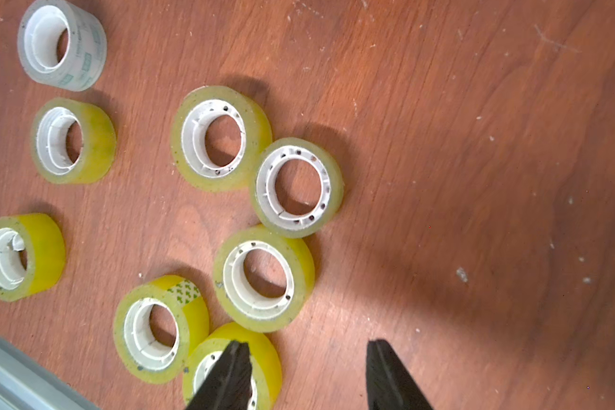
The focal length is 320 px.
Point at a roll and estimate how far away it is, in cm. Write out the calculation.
Pixel: (21, 235)
Edge pixels: (10, 216), (34, 293)
Size in the image = √((34 − 10)² + (293 − 216)²) = 81 px
Physical size ≈ 4.6 cm
Distance = focal length × physical size ÷ size in the image = 320 × 4.6 ÷ 81 = 18.2 cm
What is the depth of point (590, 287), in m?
0.13
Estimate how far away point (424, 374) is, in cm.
14.5
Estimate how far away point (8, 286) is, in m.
0.19
